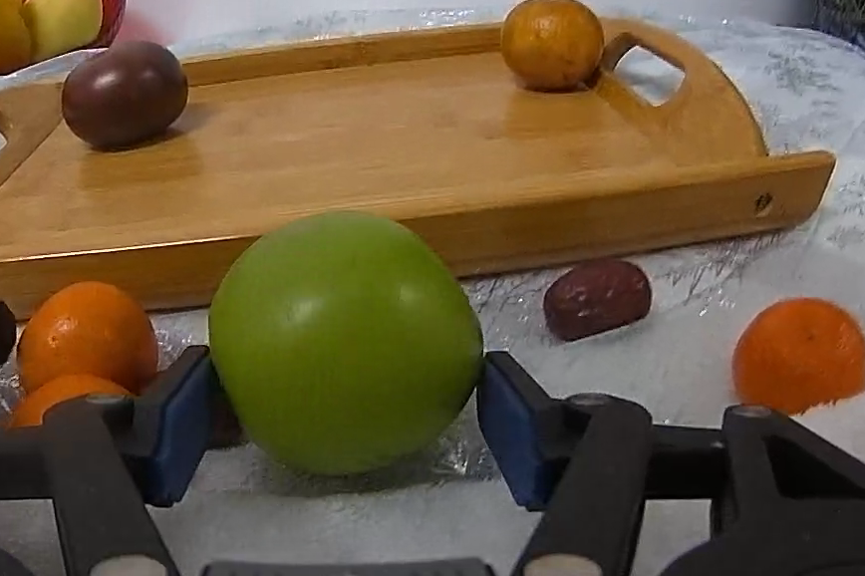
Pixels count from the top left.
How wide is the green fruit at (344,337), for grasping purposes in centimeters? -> 4.5 cm
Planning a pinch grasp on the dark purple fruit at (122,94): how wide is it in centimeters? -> 6.5 cm
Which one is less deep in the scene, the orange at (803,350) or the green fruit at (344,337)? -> the green fruit
